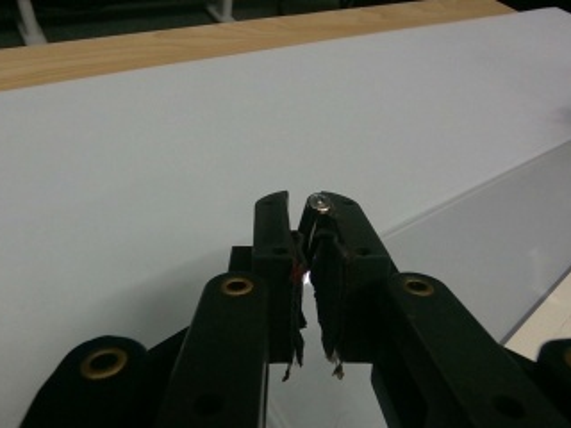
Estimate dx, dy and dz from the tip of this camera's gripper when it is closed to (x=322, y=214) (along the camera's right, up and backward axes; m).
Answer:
(0.004, 0.002, 0.016)

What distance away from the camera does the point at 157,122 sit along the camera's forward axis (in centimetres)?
20.3

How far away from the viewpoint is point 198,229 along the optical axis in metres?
0.163

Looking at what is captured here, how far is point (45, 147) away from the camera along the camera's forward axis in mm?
175

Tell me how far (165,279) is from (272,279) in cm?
7.8

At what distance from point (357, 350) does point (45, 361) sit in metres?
0.098

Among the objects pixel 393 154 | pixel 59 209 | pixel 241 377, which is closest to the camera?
pixel 241 377

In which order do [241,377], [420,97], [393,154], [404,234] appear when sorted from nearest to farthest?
[241,377], [404,234], [393,154], [420,97]

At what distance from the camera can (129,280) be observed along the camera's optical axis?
14.0 centimetres

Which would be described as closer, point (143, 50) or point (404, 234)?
point (404, 234)

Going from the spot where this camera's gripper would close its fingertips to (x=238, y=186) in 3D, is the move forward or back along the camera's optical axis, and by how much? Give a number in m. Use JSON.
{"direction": "forward", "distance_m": 0.072}

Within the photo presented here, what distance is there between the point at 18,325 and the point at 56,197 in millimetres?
58

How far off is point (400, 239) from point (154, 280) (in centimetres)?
11.0

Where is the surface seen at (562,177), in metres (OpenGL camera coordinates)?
(0.170, 0.022, -0.244)

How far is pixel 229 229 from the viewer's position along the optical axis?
0.166 m

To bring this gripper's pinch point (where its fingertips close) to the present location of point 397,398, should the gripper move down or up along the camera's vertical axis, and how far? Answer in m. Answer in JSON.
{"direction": "down", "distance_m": 0.030}

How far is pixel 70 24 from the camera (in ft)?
4.738

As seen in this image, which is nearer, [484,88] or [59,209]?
[59,209]

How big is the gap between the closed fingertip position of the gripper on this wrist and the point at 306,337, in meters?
0.042

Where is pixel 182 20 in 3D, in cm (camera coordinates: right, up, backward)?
(-44.1, 83.0, -163.5)

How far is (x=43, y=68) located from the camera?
0.793 feet

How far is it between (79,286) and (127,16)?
5.767 feet

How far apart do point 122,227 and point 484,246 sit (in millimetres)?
165

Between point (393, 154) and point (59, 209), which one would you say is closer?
point (59, 209)

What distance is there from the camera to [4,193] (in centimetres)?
15.4

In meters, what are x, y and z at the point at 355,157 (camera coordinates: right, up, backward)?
(0.039, 0.031, -0.216)

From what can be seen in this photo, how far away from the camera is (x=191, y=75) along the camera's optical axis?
238mm
